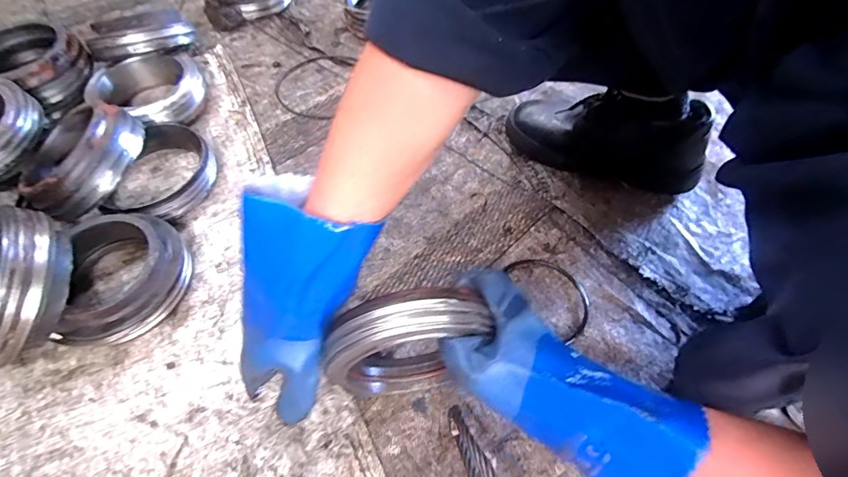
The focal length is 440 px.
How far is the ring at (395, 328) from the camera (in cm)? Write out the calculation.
Edges: (322, 353), (494, 328)
Real span ≈ 15.3 cm
Span in the image = √((494 - 322)² + (353 - 328)²) = 174 px
Depth = focal length × real span / span in the image = 440 × 15.3 / 174 = 38.7 cm
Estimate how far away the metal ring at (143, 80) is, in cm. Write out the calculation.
Edges: (84, 89), (208, 88)
Real span ≈ 18.8 cm
Span in the image = √((208 - 84)² + (89 - 88)²) = 124 px
Depth = focal length × real span / span in the image = 440 × 18.8 / 124 = 66.7 cm
